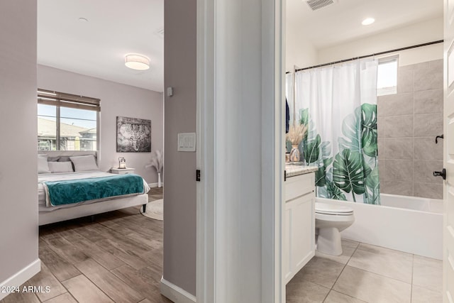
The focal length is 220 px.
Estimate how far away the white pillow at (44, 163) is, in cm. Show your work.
Endpoints: (42, 154), (44, 173)
Actual size ≈ 33.9 cm
Size in pixels = sqrt((44 - 42)^2 + (173 - 154)^2) = 19 px
Depth = focal length * actual size / size in pixels = 220 * 33.9 / 19 = 392.5 cm
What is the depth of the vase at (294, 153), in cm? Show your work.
Endpoints: (294, 145), (294, 162)
Actual size ≈ 18.3 cm
Size in pixels = 162 - 145 = 17 px
Depth = focal length * actual size / size in pixels = 220 * 18.3 / 17 = 236.8 cm
